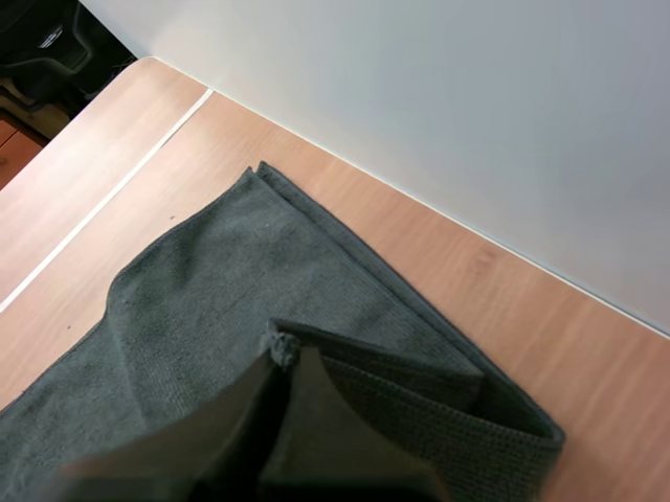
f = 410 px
camera to the spot at [45, 78] distance pls Answer: 155.4 centimeters
Estimate depth: the spot at [472, 368]. Answer: 18.3 centimeters
Camera distance of the spot at [425, 295]? Answer: 21.1 centimeters
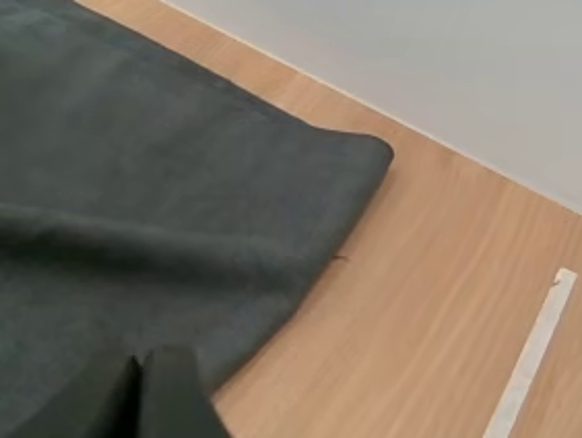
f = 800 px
camera to the spot at [345, 383] distance pls Answer: 45.9 centimeters
Estimate depth: the spot at [294, 40]. Answer: 62.5 centimeters
Camera distance of the spot at [296, 374]? Answer: 45.6 centimeters
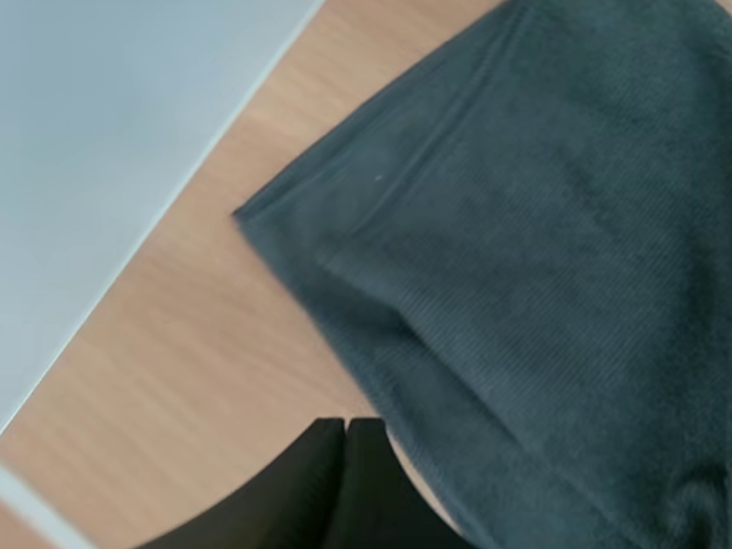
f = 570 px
camera to the spot at [114, 396] distance pls Answer: 28.2 centimeters
Estimate depth: the spot at [629, 362]. Answer: 23.0 centimeters
Camera distance of the spot at [392, 518]? Answer: 7.5 centimeters
